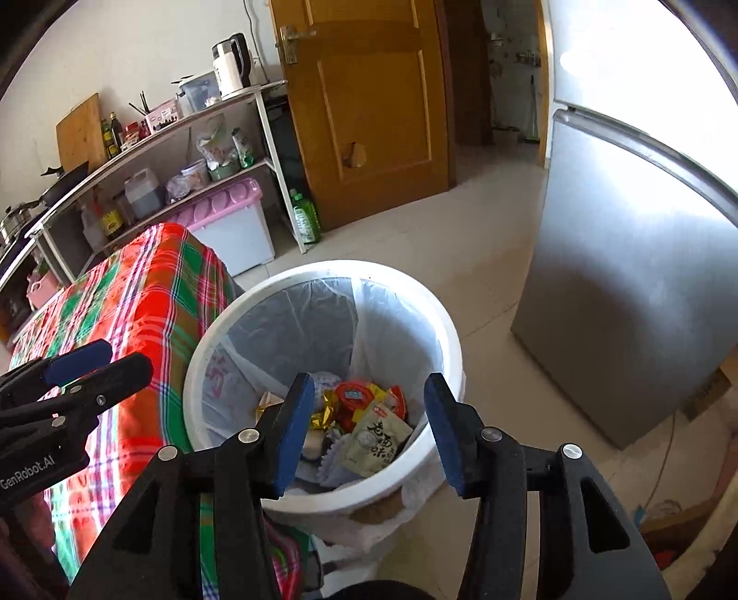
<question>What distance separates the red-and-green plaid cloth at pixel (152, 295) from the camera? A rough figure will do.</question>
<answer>25 centimeters</answer>
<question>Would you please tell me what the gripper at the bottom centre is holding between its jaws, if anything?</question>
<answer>The gripper is not holding anything between its jaws.</answer>
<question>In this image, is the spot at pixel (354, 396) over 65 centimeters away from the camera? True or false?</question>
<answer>false</answer>
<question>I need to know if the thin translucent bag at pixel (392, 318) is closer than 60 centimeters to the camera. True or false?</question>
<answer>true</answer>
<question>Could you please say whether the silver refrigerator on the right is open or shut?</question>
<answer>The refrigerator appears to be shut.</answer>
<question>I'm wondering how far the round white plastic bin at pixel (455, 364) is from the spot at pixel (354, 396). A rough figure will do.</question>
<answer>16 centimeters</answer>
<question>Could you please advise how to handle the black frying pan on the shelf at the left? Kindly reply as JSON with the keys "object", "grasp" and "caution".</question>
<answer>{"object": "black frying pan", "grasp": "grip it firmly by the handle and keep it level while lifting", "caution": "check that it is cool and avoid knocking the items around it"}</answer>
